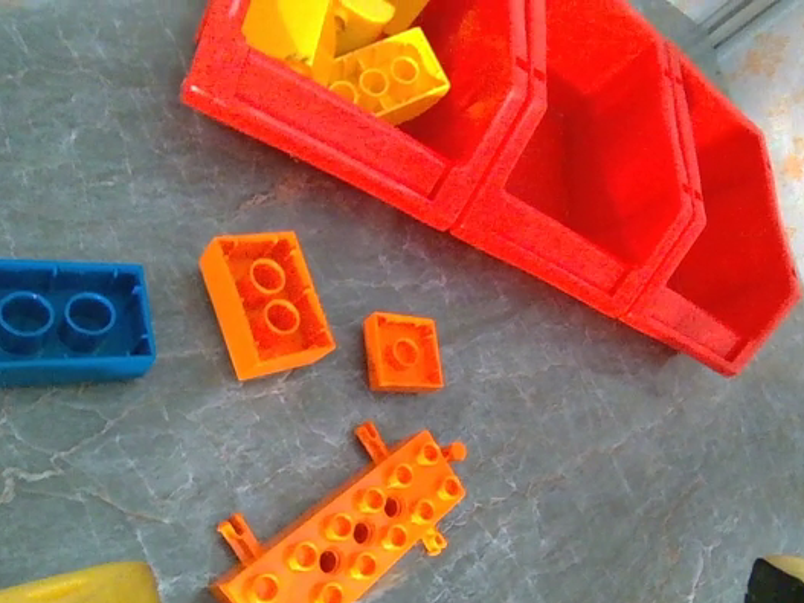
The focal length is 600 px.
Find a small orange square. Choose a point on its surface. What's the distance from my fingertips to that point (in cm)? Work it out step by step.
Where the fingertips would meet: at (448, 590), depth ≈ 9.4 cm
Small orange square: at (405, 351), depth ≈ 26.1 cm
Ahead = object depth - fingertip depth = 26.1 - 9.4 = 16.7 cm
Right of the fingertips ≈ -1.7 cm
Down from the fingertips ≈ -4.2 cm
Distance = √(ahead² + right² + down²) = √(16.7² + (-1.7)² + (-4.2)²) = 17.3 cm
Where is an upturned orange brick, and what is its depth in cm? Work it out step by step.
Location: (266, 301)
Edge pixels: (243, 236), (288, 368)
Size in the image = √((288 - 243)² + (368 - 236)²) = 139 px
Physical size ≈ 5.0 cm
Distance from the camera = focal length × physical size / size in the image = 600 × 5.0 / 139 = 21.6 cm
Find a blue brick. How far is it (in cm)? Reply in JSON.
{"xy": [52, 318], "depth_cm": 16.8}
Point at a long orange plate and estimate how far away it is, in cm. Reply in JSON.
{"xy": [342, 553], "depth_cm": 20.4}
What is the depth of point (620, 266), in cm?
32.0
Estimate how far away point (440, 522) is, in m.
0.255
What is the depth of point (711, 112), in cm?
40.5
